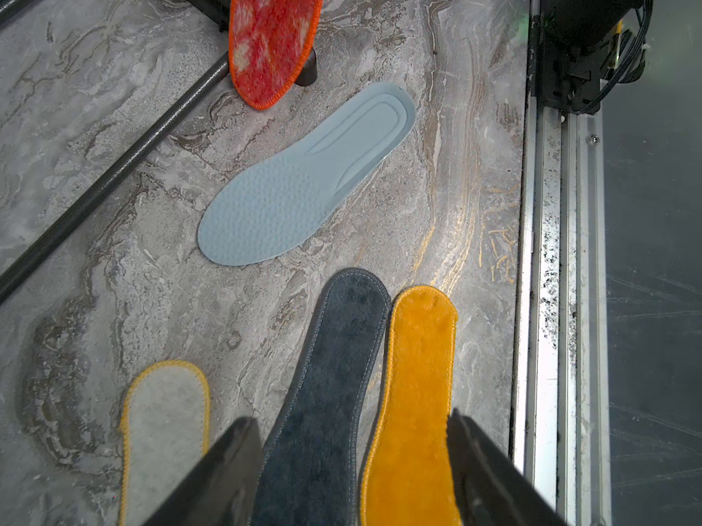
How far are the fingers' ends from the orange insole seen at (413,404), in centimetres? 19.6
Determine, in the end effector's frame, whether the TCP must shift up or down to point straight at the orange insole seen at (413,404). down
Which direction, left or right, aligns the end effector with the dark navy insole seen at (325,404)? left
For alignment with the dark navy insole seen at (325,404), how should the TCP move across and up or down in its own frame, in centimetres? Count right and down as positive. -2.5, 13.5
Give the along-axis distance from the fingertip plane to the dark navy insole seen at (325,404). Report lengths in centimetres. 12.2
